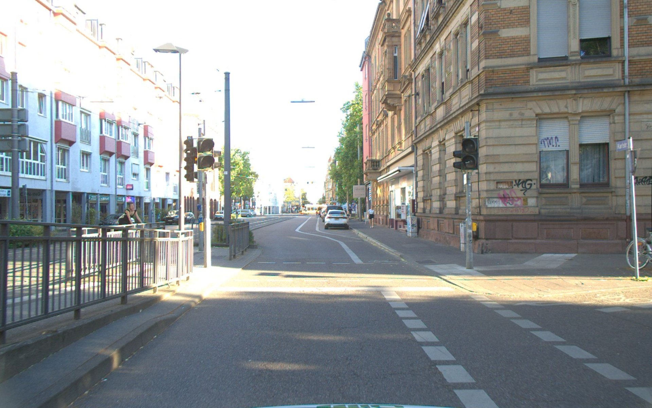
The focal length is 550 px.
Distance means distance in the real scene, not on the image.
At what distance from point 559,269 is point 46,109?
125ft

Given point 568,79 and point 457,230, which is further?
point 457,230

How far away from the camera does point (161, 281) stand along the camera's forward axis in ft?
29.0

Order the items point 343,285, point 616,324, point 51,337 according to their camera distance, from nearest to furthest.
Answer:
point 51,337 → point 616,324 → point 343,285

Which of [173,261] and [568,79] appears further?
[568,79]

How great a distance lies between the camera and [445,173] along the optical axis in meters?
23.6

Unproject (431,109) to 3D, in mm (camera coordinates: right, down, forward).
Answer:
(4589, -3942, 25058)

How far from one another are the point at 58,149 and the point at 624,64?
128ft

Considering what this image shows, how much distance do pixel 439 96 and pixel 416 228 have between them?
6.94 metres

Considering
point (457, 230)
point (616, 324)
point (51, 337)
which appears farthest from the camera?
point (457, 230)

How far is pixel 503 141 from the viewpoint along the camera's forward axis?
1703 centimetres

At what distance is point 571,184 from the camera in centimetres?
1682

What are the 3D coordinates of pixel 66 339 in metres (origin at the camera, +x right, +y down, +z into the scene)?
(-2.48, 1.23, 5.12)

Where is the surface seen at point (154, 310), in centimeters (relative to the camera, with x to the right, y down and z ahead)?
(-245, 144, 758)

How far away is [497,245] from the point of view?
16.9m

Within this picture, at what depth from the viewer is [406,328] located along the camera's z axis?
6.74 metres

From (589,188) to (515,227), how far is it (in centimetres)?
242

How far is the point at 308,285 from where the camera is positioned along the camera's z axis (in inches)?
417

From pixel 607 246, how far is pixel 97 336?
14873 millimetres

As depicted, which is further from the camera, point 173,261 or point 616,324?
point 173,261

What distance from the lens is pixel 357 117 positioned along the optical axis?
228 ft

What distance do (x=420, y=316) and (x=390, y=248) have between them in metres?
13.6

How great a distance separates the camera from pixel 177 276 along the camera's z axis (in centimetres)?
984
